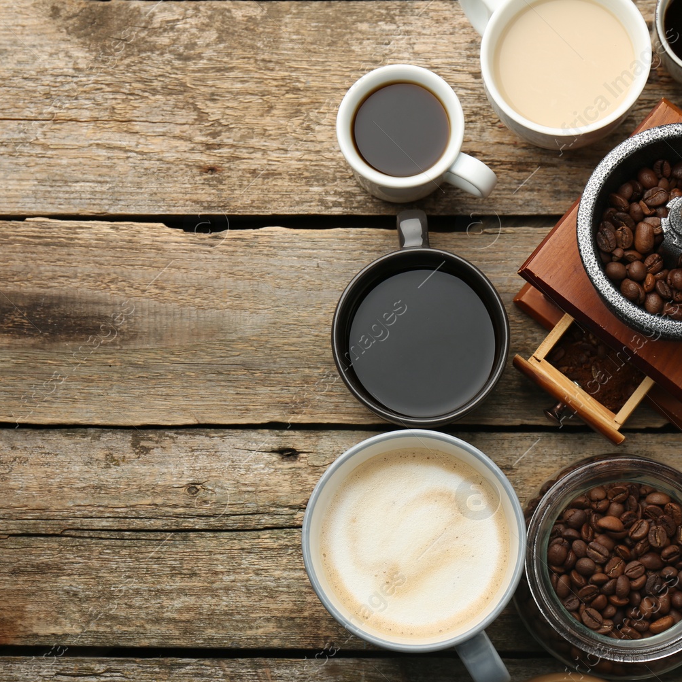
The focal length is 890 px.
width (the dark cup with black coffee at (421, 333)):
9.1 cm
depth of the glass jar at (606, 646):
42.6 cm
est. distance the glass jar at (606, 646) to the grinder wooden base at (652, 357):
14.0 cm
